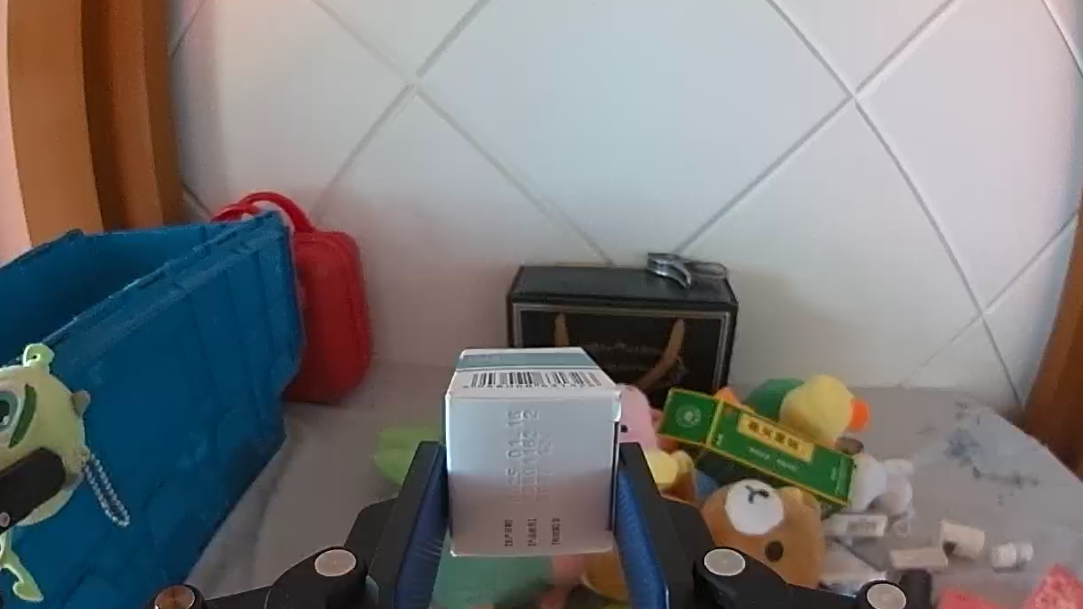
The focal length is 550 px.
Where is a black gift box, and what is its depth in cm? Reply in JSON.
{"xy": [622, 321], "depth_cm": 64.1}
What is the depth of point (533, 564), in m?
0.423
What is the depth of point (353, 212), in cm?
78.7
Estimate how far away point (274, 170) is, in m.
0.779
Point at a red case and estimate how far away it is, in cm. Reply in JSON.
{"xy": [331, 312], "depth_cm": 69.1}
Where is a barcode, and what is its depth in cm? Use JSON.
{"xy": [532, 381], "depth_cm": 11.6}
